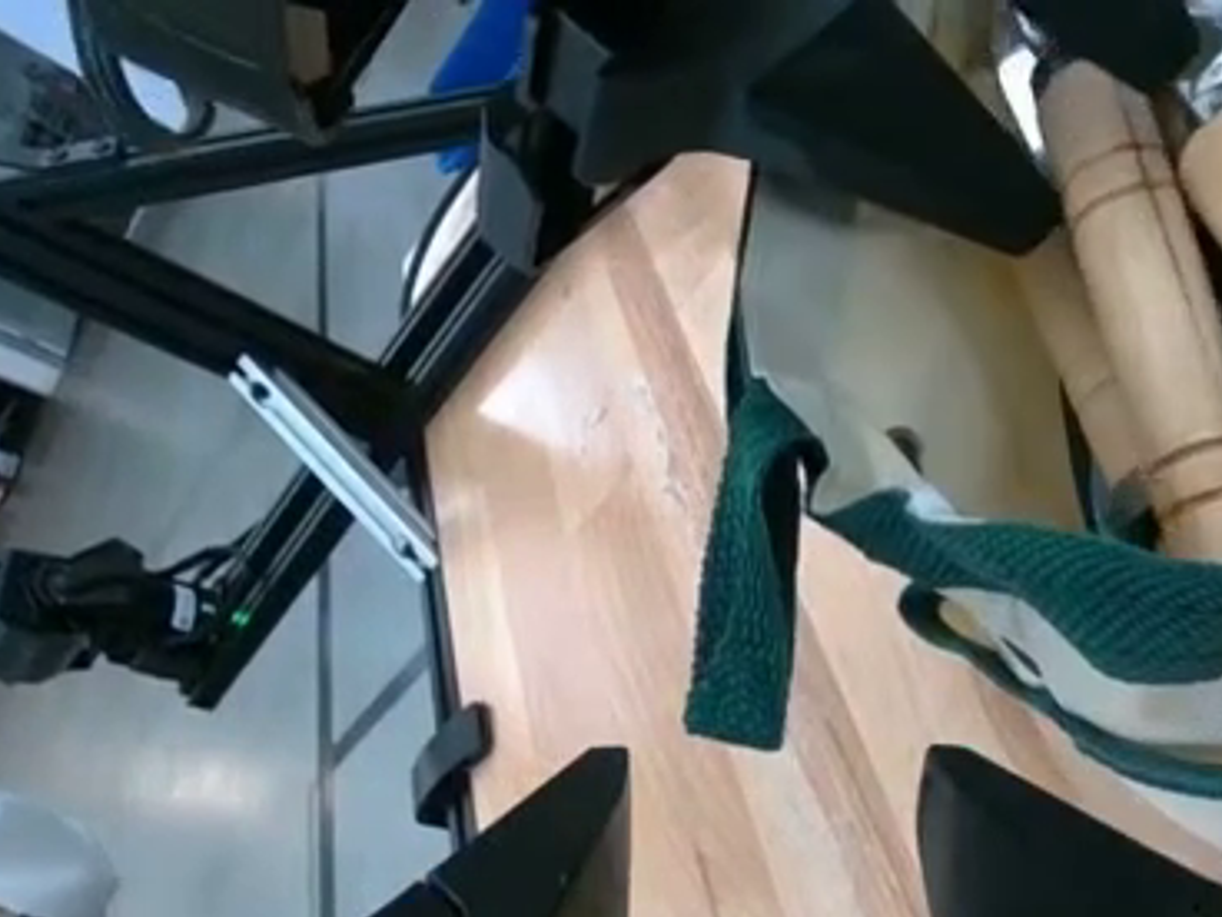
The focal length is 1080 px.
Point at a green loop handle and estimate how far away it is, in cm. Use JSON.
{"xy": [755, 569], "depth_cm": 14.6}
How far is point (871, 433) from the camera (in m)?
0.17
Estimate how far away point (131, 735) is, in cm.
379.6
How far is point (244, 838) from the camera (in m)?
2.83
